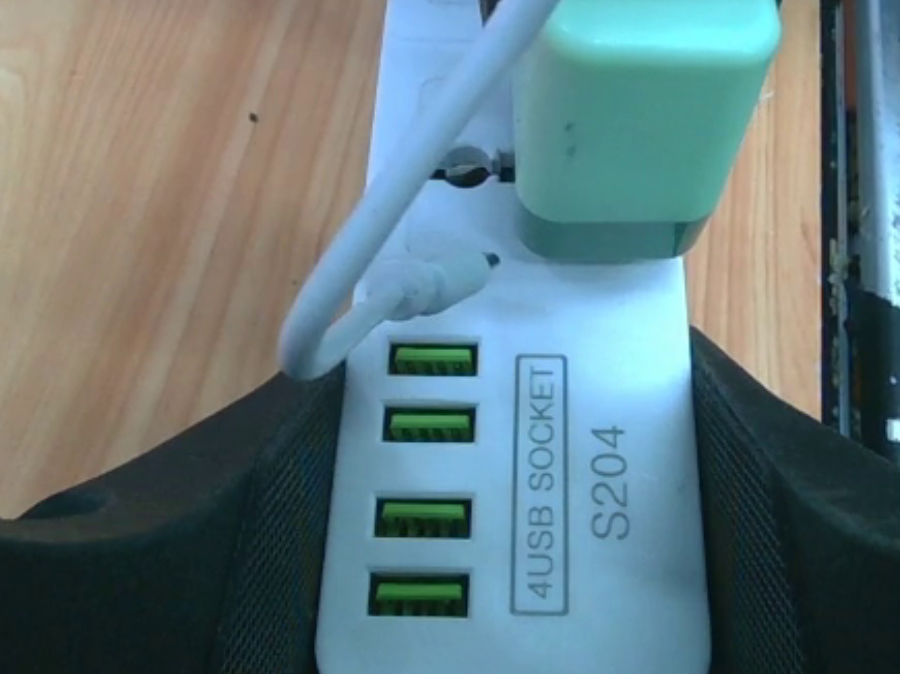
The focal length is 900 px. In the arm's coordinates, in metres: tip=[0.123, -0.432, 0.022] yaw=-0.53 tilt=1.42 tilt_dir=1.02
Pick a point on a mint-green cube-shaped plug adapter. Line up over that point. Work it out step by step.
Mint-green cube-shaped plug adapter: at (638, 83)
Spot straight below the gripper: (524, 339)
Error right in the image ~ 0.006 m
Error up in the image ~ 0.000 m
Image right, in the arm's axes = (cos(yaw), sin(yaw)) = (cos(-0.53), sin(-0.53)) = (0.863, -0.506)
Image up, in the arm's axes = (-sin(yaw), cos(yaw)) = (0.506, 0.863)
Move = error right * image right + error up * image up = 0.006 * (0.863, -0.506) + 0.000 * (0.506, 0.863) = (0.005, -0.003) m
New position = tip + move = (0.123, -0.432) + (0.005, -0.003) = (0.128, -0.435) m
Length of the move = sqrt(0.005**2 + (-0.003)**2) = 0.006 m
Already lined up (within 0.02 m)? 0.006 < 0.02, so yes
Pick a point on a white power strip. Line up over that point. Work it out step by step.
White power strip: at (559, 596)
Spot straight below the gripper: (524, 339)
Error right in the image ~ 0.003 m
Error up in the image ~ -0.043 m
Image right, in the arm's axes = (cos(yaw), sin(yaw)) = (cos(-0.53), sin(-0.53)) = (0.863, -0.506)
Image up, in the arm's axes = (-sin(yaw), cos(yaw)) = (0.506, 0.863)
Move = error right * image right + error up * image up = 0.003 * (0.863, -0.506) + (-0.043) * (0.506, 0.863) = (-0.019, -0.039) m
New position = tip + move = (0.123, -0.432) + (-0.019, -0.039) = (0.104, -0.471) m
Length of the move = sqrt((-0.019)**2 + (-0.039)**2) = 0.043 m
Already lined up (within 0.02 m)? 0.043 >= 0.02, so no
